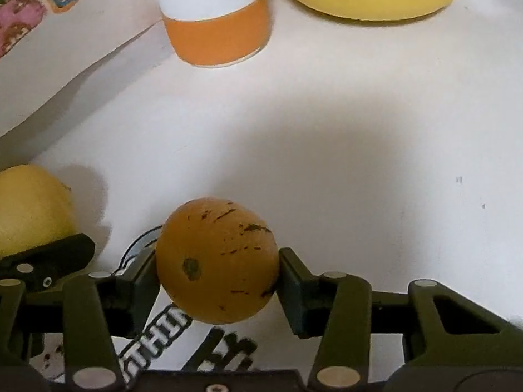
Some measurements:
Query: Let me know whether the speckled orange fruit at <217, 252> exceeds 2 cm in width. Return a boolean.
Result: True
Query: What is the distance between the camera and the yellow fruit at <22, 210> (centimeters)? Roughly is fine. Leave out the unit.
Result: 17
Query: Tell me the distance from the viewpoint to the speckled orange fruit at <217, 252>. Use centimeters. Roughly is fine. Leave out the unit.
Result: 12
